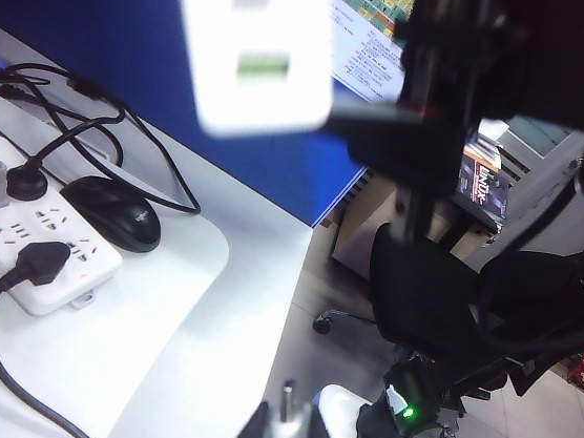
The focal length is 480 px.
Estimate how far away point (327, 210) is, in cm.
80.6
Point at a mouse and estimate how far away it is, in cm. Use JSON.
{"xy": [123, 217], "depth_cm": 49.6}
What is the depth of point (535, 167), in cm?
205.3
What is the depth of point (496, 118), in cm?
18.3
